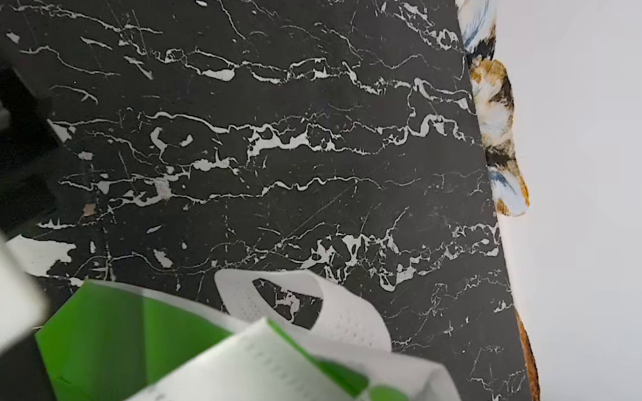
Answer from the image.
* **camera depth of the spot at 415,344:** 16.4 in
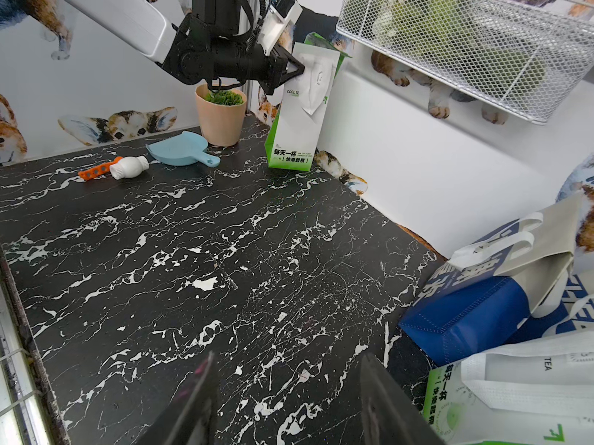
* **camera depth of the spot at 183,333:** 14.4 in
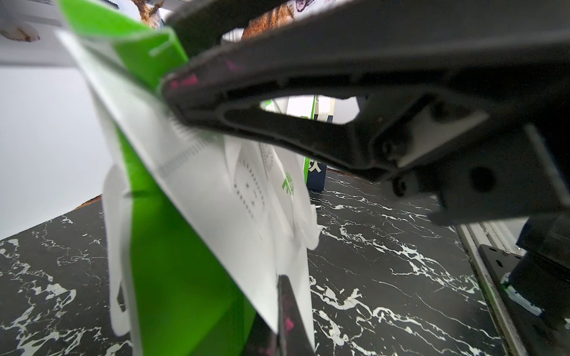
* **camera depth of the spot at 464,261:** 14.6 in
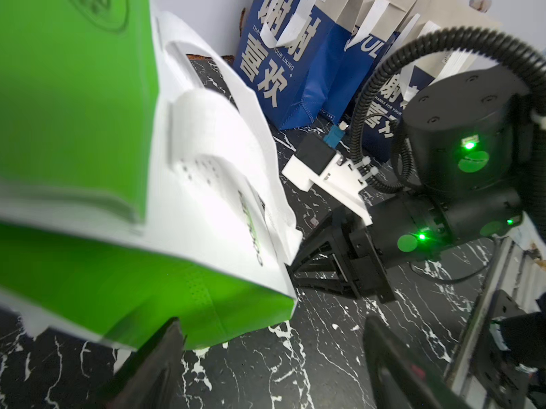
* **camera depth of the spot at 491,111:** 4.8 in
